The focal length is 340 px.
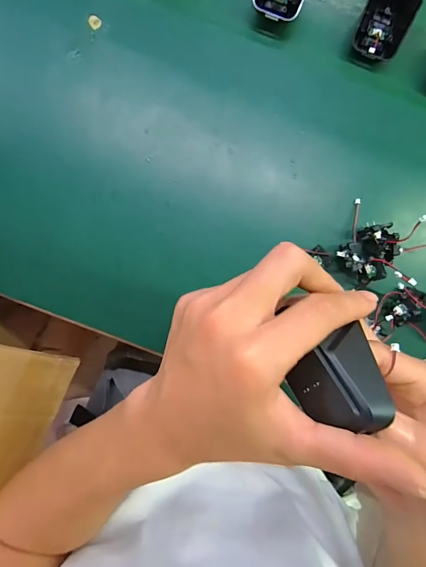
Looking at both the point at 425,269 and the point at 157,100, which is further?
the point at 425,269

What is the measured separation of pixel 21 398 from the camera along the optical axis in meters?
0.33

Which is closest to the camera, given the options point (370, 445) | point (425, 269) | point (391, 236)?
point (370, 445)

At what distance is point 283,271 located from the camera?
0.526 feet

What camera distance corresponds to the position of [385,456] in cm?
15.0

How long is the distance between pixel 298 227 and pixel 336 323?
6.50 inches

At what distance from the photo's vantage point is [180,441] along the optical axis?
0.18m

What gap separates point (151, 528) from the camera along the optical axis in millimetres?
315

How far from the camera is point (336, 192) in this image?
0.31m

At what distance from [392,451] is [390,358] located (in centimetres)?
5.2

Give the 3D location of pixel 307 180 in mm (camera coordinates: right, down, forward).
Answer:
(86, -95, 305)

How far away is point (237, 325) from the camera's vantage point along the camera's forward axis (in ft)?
0.51

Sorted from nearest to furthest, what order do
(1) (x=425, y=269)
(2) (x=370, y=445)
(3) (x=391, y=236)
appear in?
(2) (x=370, y=445)
(3) (x=391, y=236)
(1) (x=425, y=269)

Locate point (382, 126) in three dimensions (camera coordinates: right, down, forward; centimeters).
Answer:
(15.7, -14.7, 30.6)

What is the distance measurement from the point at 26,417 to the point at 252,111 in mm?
357

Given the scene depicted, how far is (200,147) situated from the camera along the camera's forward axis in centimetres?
30.2

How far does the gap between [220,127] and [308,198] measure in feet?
0.34

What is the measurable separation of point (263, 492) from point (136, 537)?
0.387 ft

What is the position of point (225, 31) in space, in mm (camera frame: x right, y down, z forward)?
(12, -236, 301)

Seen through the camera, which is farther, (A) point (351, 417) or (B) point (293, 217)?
(B) point (293, 217)

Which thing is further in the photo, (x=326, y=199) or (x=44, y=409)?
(x=44, y=409)

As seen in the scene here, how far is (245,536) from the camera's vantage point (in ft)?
1.01

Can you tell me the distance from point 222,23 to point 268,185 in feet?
0.52
